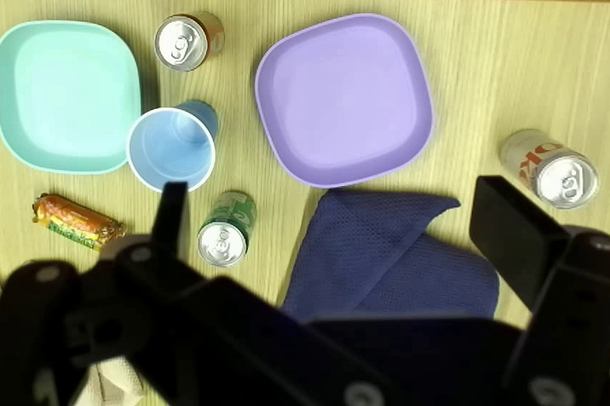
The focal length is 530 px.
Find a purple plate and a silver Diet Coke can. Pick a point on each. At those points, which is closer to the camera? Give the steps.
Purple plate: at (344, 104), depth ≈ 61.0 cm
Silver Diet Coke can: at (555, 170), depth ≈ 50.6 cm
Comparison: 50.6 < 61.0
Answer: silver Diet Coke can
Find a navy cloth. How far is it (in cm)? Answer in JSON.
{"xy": [376, 268], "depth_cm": 61.4}
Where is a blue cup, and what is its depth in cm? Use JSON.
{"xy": [171, 134], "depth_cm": 60.7}
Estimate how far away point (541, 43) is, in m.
0.561
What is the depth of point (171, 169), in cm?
58.0
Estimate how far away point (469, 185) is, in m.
0.611
